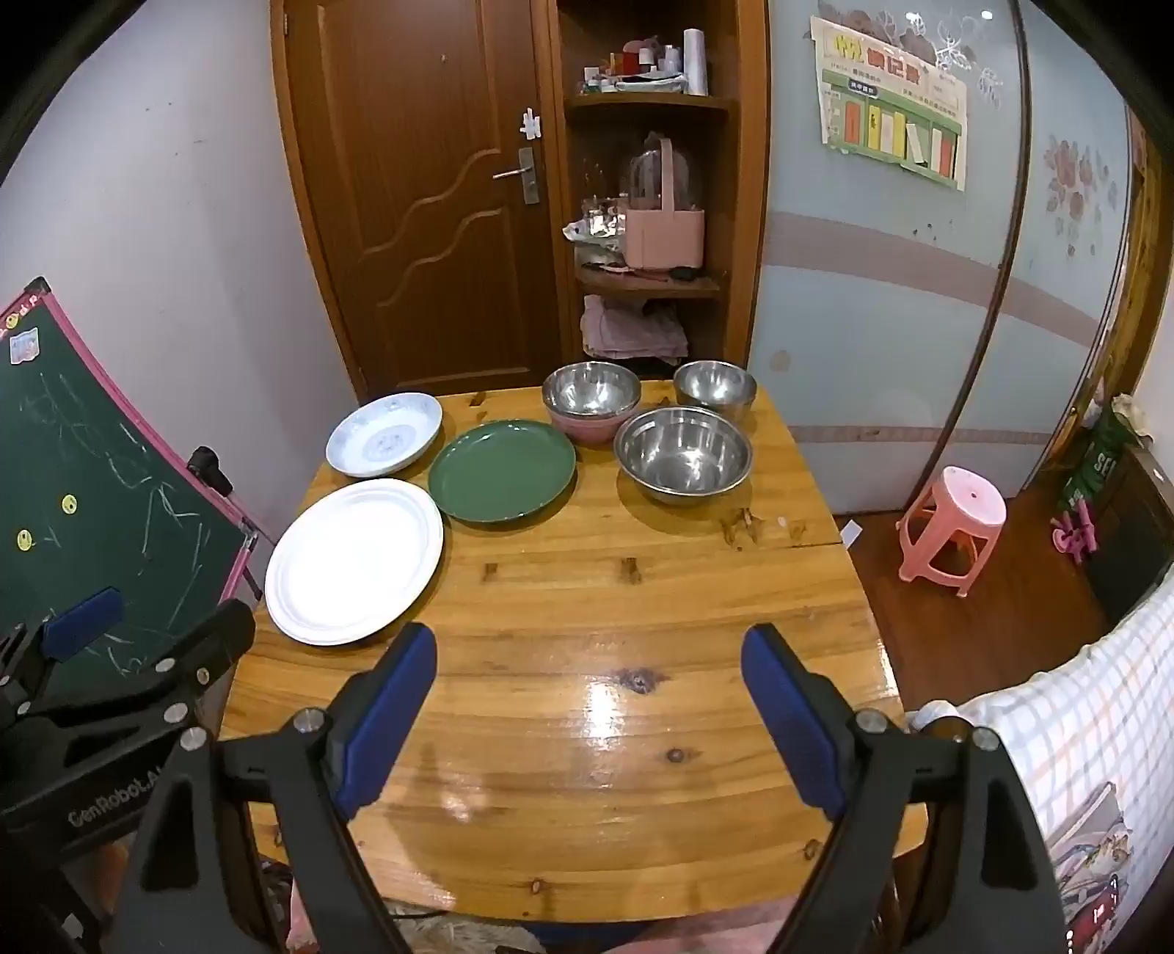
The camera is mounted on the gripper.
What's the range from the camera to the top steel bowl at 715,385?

approximately 0.579 metres

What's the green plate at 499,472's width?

approximately 0.178 metres

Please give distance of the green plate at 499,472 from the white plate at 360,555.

approximately 0.192 metres

